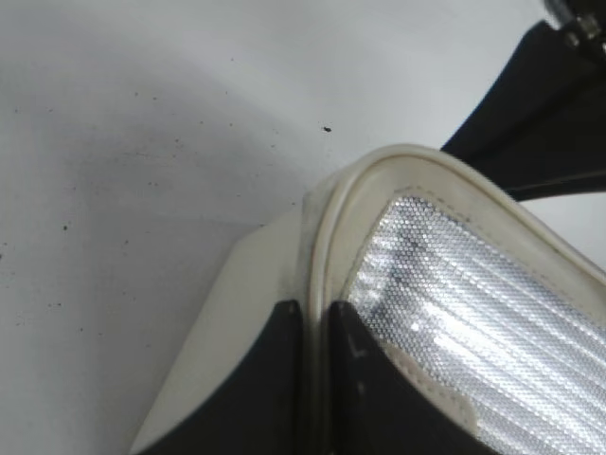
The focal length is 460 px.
**Let me know the depth of the spot at (191, 169). No need to be exact.**
242mm

**Which lies at a shorter distance from the camera: the spot at (344, 24) or the spot at (132, 181)?**
the spot at (132, 181)

**What's the camera depth reading for the spot at (126, 180)? No need to be exact.**
232mm

**Distance from camera to the spot at (374, 138) minus distance to the spot at (154, 208): what is it? No need to be exact.**
40mm

**does the spot at (217, 103) sit further than 500mm away from the lens
(yes/no)**
no

